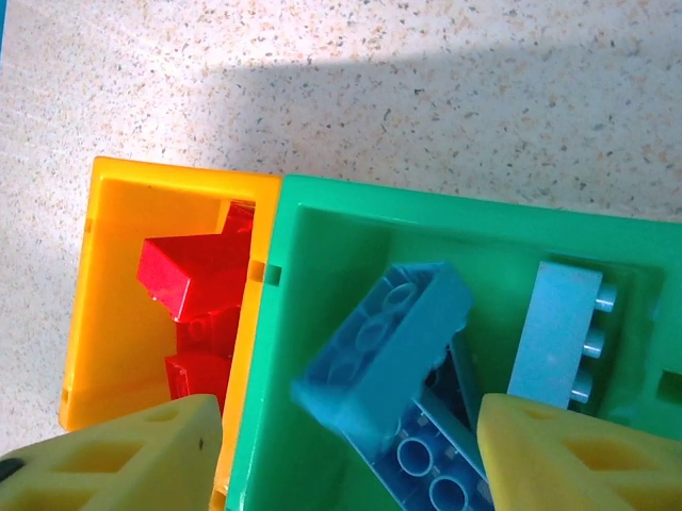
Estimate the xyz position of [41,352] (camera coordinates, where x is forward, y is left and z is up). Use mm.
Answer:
(384, 280, -87)

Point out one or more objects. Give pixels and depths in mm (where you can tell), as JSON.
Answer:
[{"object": "pale blue brick", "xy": [558, 330], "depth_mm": 137}, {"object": "large blue brick", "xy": [384, 341]}]

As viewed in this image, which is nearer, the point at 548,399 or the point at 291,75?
the point at 548,399

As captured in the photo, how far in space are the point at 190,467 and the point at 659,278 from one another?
10.8 cm

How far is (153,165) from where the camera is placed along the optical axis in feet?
0.591

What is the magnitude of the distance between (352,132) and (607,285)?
14.2 centimetres

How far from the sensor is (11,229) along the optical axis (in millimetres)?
425

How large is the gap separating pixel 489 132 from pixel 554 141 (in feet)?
0.089

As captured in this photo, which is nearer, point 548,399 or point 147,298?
point 548,399

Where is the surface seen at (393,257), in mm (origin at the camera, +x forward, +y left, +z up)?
(197, -24, 1)

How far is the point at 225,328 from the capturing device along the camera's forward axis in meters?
0.222

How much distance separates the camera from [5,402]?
1.366 ft

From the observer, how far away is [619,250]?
95 mm

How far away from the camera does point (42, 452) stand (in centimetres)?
6.5

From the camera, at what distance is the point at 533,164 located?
17.6cm

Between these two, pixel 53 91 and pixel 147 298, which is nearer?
pixel 147 298

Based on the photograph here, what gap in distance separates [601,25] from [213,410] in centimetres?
19.7

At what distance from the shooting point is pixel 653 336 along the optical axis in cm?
9.6
